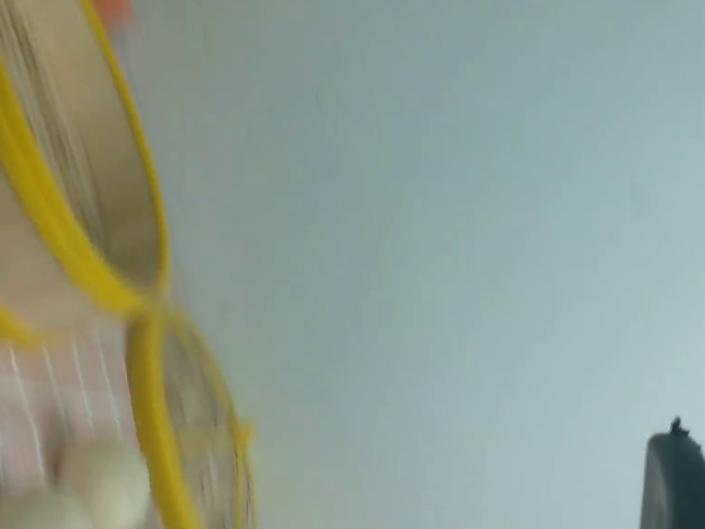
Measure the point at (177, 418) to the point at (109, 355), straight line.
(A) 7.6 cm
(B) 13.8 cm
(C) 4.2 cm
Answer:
A
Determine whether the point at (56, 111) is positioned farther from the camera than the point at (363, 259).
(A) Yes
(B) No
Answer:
B
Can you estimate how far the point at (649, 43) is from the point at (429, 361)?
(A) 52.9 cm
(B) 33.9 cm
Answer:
B
